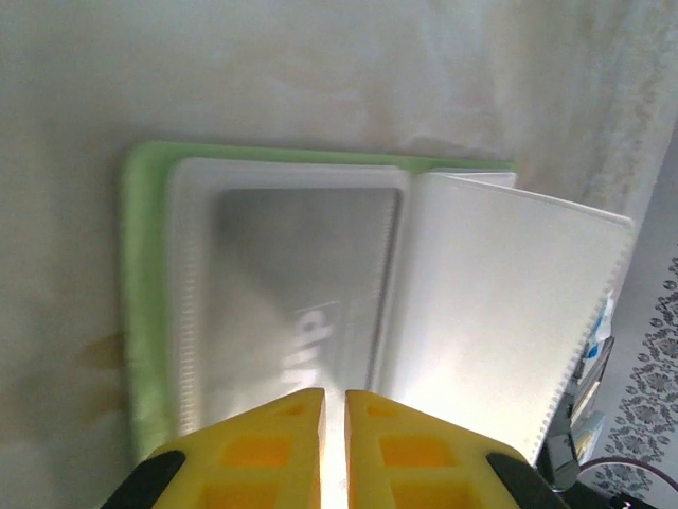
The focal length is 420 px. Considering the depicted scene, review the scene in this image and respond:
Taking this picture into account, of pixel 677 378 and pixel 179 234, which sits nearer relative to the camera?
pixel 179 234

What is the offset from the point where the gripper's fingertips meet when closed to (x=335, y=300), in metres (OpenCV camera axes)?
(0.000, -0.024, 0.012)

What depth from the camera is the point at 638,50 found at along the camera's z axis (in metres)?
0.264

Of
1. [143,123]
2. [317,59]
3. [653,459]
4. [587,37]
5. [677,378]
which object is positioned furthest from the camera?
[653,459]

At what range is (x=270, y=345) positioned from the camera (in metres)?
0.096

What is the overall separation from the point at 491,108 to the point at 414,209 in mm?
56

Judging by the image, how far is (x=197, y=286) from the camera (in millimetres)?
81

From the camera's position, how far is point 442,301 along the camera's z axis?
12.8 centimetres

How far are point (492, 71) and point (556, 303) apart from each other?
82 mm

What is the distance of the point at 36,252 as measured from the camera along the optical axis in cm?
6.0

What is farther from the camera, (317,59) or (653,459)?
(653,459)

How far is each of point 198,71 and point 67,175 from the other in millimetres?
27

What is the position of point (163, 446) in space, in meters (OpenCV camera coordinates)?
(-0.027, 0.030, 0.066)

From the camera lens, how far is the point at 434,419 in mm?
75

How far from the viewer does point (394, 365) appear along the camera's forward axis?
0.433 feet

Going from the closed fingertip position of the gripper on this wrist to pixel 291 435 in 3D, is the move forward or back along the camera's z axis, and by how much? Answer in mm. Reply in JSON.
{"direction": "back", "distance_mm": 24}

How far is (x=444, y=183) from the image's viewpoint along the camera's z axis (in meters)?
0.121

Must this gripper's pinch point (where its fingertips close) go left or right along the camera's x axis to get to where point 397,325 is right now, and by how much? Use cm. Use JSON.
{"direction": "right", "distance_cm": 2.0}

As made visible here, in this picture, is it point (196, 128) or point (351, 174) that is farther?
point (351, 174)

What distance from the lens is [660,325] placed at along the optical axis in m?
0.577

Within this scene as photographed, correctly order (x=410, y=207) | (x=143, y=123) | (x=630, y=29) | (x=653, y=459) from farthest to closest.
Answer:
1. (x=653, y=459)
2. (x=630, y=29)
3. (x=410, y=207)
4. (x=143, y=123)

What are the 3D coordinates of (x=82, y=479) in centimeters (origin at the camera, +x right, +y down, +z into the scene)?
(-4.6, 4.1, 7.5)

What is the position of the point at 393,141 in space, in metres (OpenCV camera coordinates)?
(0.017, -0.031, 0.113)

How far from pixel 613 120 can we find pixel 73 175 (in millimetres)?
317

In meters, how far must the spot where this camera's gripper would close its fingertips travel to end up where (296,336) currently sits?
0.019
